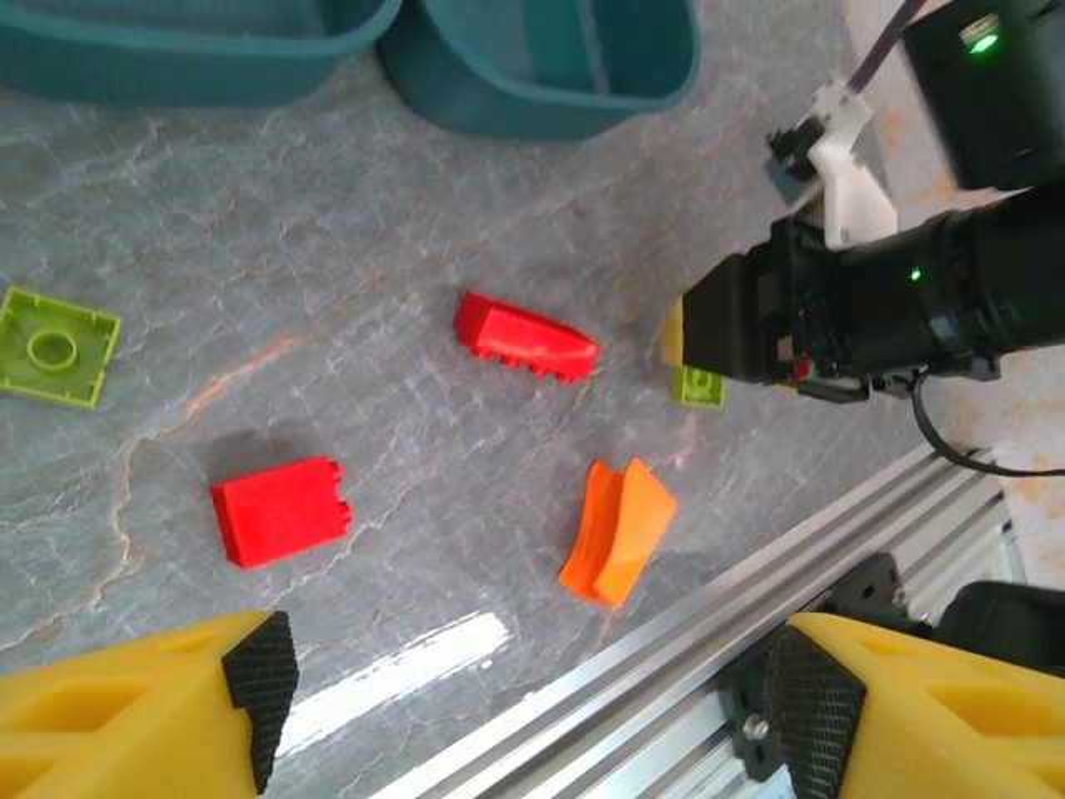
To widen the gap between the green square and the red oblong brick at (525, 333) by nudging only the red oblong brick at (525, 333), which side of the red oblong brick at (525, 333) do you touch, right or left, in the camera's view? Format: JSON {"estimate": "left"}
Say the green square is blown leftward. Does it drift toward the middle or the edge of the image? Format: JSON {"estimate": "the edge"}
